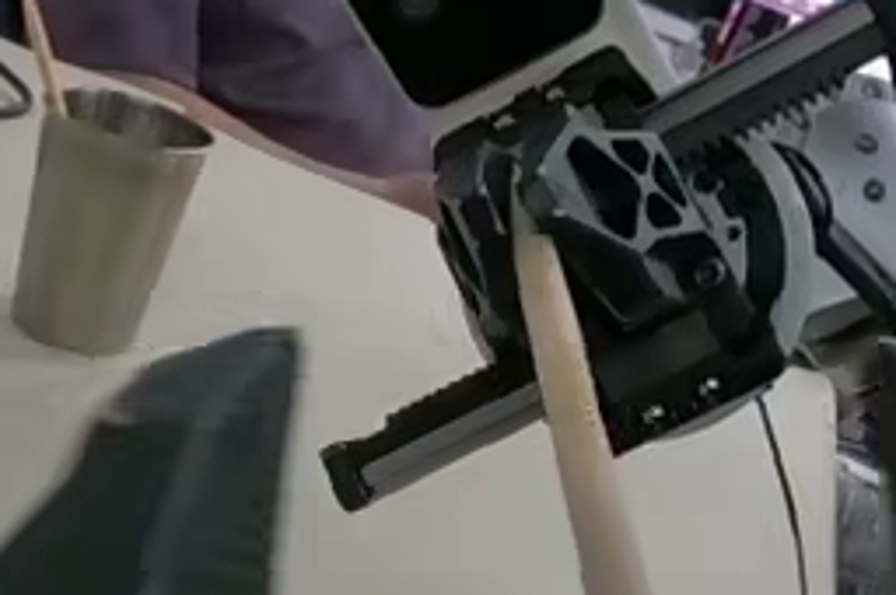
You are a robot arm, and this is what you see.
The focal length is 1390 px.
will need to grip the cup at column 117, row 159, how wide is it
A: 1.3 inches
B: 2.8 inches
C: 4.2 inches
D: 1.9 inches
D: 1.9 inches
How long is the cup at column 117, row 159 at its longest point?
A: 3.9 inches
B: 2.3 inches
A: 3.9 inches
